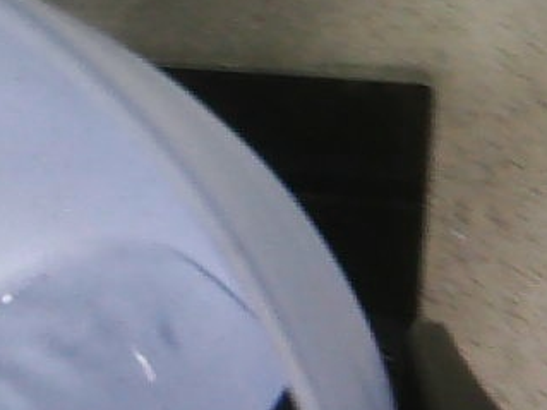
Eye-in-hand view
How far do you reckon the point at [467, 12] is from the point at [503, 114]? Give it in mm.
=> 49mm or so.
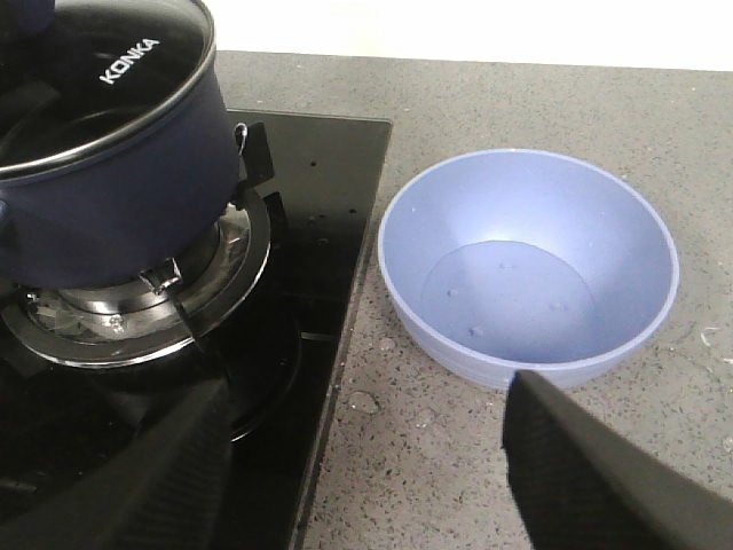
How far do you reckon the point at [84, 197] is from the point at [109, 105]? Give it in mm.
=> 42mm or so.
